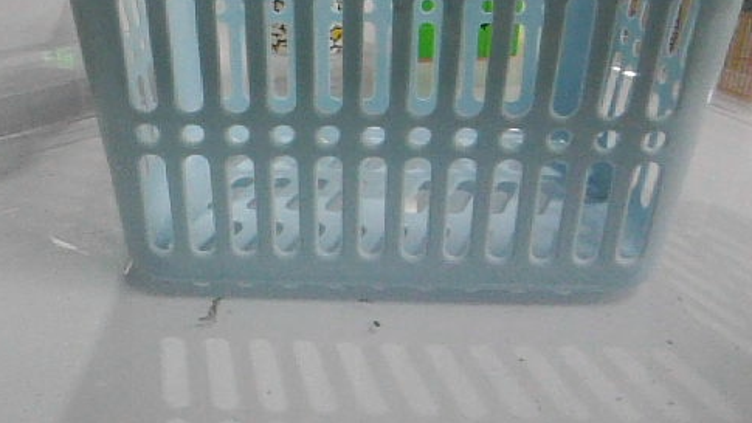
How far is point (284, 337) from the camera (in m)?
0.34
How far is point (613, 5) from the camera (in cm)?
28.8
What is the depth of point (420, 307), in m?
0.36
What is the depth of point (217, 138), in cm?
32.0
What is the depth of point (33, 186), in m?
0.46
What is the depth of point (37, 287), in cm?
37.2
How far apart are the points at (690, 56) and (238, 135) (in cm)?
18.4
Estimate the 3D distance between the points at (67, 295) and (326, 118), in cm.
15.9
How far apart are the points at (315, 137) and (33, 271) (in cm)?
17.2
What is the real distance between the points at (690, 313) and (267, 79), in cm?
22.3
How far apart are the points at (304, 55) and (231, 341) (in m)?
0.13
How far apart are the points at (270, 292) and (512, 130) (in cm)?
14.2
